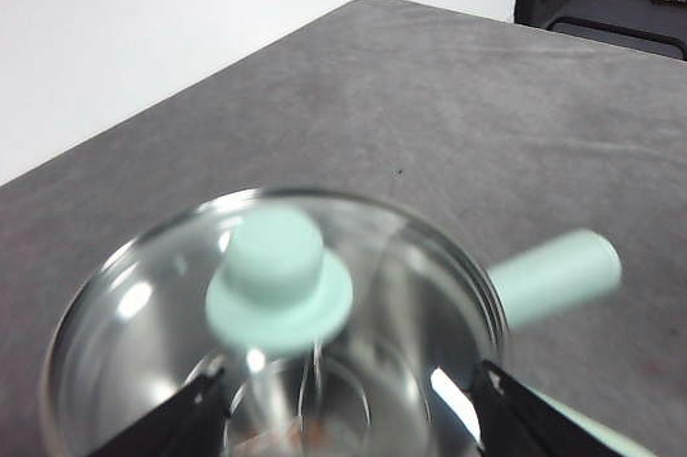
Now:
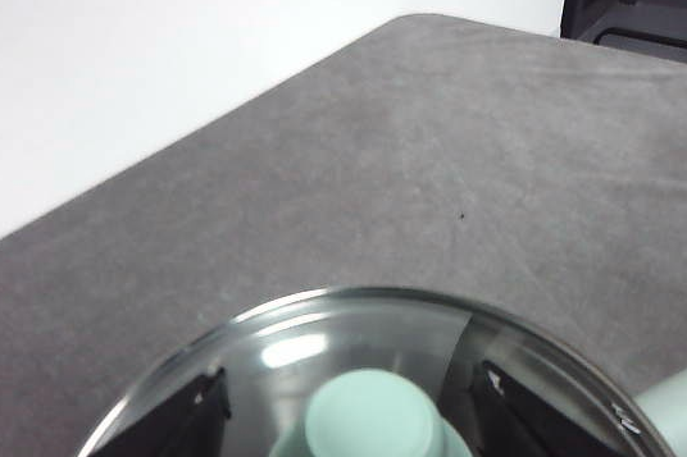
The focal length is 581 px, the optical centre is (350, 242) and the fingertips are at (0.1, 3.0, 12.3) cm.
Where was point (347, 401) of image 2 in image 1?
[261, 232]
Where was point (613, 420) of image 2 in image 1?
[461, 271]
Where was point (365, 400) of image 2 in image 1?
[273, 231]
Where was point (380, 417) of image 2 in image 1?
[281, 240]
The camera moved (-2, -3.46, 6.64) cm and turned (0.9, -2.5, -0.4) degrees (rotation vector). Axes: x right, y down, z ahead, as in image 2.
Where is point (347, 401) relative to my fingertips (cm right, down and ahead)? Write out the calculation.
Match in image 1: (261, 232)
Lens distortion: small
Corrected for the turn = (261, 232) rotated by (-0.9, 2.5, 0.4) degrees = (287, 241)
Parallax in y = 241 - 401 = -160 px
Pixels from centre = 241 - 242 = -1 px
Depth = (focal length * move down - pixels from centre * move ahead) / parallax = (581 * (-3.46) - (-1) * 6.64) / (-160) = (-2010.26 - (-6.64)) / (-160) = -2003.62 / (-160) = 12.5 cm
Right of the camera = (x - centre x) * depth / focal length = (347 - 350) * 12.5 / 581 = -0.1 cm
Down from the camera = (y - centre y) * depth / focal length = (401 - 242) * 12.5 / 581 = 3.4 cm
Offset = (right, down, depth) - fingertips = (-0.1, 3.4, 12.5) - (0.1, 3.0, 12.3) = (-0.2, 0.4, 0.2) cm
Between the fingers? yes
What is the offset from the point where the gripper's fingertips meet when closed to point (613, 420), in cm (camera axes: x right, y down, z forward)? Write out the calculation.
Match in image 1: (461, 271)
Lens distortion: small
Corrected for the turn = (461, 271) rotated by (-0.9, 2.5, 0.4) degrees = (487, 281)
Parallax in y = 281 - 420 = -139 px
Pixels from centre = 281 - 242 = 39 px
Depth = (focal length * move down - pixels from centre * move ahead) / parallax = (581 * (-3.46) - 39 * 6.64) / (-139) = (-2010.26 - 258.96) / (-139) = -2269.22 / (-139) = 16.3 cm
Right of the camera = (x - centre x) * depth / focal length = (613 - 350) * 16.3 / 581 = 7.4 cm
Down from the camera = (y - centre y) * depth / focal length = (420 - 242) * 16.3 / 581 = 5.0 cm
Offset = (right, down, depth) - fingertips = (7.4, 5.0, 16.3) - (0.1, 3.0, 12.3) = (7.3, 2.0, 4.0) cm
Between the fingers? no
